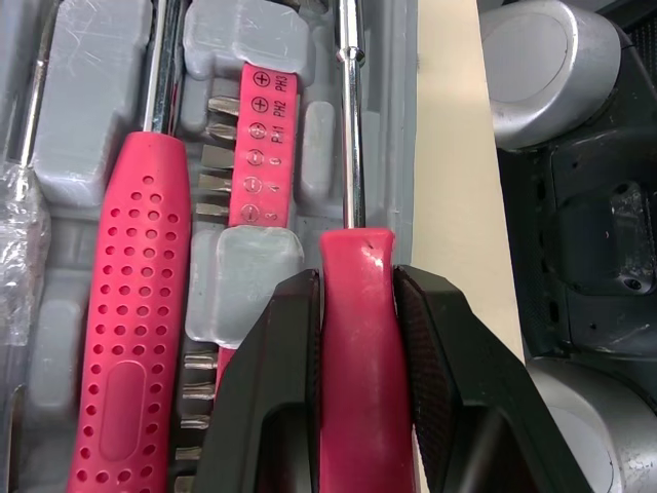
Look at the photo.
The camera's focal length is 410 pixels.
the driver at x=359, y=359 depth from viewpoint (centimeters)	8
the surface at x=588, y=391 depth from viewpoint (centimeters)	24
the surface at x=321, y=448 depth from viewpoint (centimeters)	8
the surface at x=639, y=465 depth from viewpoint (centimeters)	21
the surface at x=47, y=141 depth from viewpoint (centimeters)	10
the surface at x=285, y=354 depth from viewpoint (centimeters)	6
